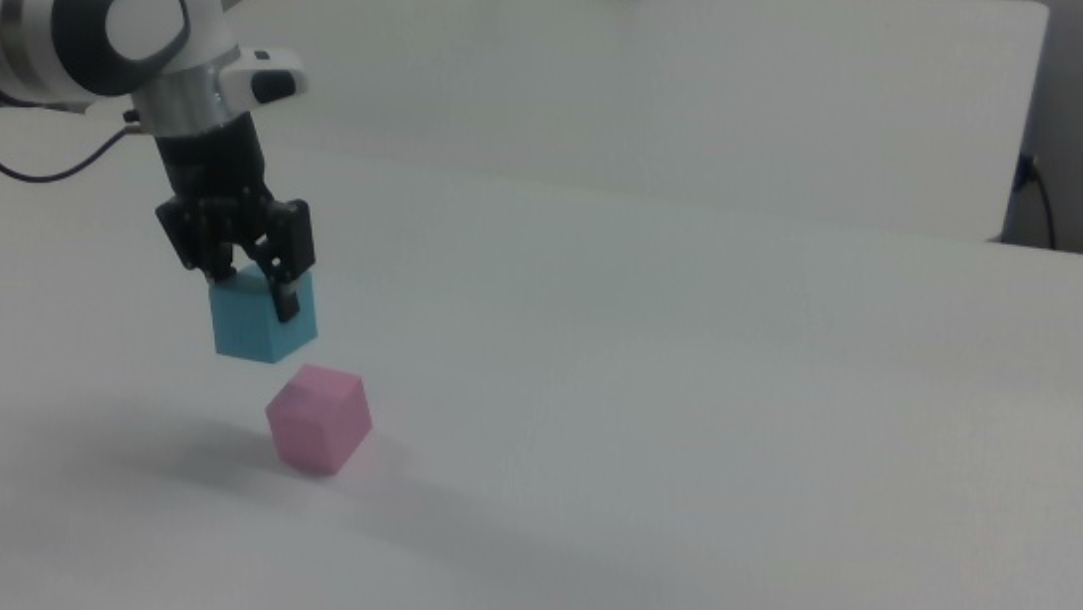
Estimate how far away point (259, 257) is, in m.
0.940
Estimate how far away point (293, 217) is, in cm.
91.7
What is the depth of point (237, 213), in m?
0.935
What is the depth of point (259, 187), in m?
0.927
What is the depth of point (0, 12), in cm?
77.5
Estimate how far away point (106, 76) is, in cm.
77.8
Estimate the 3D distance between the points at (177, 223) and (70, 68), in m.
0.233
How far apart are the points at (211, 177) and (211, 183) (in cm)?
0.5
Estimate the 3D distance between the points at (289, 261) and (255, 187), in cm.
6.2
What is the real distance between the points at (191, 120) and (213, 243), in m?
0.137
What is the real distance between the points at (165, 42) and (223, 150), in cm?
11.5
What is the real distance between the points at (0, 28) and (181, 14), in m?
0.117
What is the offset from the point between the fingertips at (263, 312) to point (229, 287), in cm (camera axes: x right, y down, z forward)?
-2.9, -2.1, 0.4
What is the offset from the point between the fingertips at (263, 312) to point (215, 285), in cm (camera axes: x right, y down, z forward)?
-3.8, -2.3, -0.5
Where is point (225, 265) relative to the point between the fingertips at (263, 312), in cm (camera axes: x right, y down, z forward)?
-3.1, -3.9, 0.0
